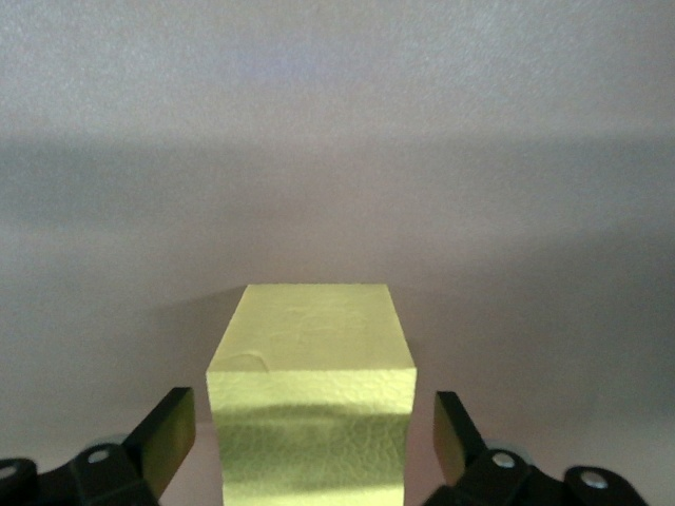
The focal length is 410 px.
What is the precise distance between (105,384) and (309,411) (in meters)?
0.121

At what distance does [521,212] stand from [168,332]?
0.518ft

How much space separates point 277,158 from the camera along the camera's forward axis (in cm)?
15.4

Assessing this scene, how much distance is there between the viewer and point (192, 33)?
0.139 m

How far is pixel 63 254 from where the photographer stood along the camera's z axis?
165 mm

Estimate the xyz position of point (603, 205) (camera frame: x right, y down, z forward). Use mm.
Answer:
(107, -21, 165)

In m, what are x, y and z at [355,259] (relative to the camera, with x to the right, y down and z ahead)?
(0.006, 0.001, 0.170)

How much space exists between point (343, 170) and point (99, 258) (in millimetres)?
106

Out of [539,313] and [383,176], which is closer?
[383,176]

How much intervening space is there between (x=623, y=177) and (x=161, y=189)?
18.2cm

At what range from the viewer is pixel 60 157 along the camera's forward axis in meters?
0.152

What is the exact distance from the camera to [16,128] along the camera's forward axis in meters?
0.148

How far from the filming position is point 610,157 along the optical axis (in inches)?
6.23

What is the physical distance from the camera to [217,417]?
0.119 metres

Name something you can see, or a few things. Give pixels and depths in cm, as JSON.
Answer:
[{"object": "yellow block", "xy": [311, 402], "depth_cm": 11.8}]

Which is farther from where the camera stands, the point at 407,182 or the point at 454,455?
the point at 407,182

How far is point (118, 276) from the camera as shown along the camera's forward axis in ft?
0.554

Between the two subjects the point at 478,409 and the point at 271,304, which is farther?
the point at 478,409
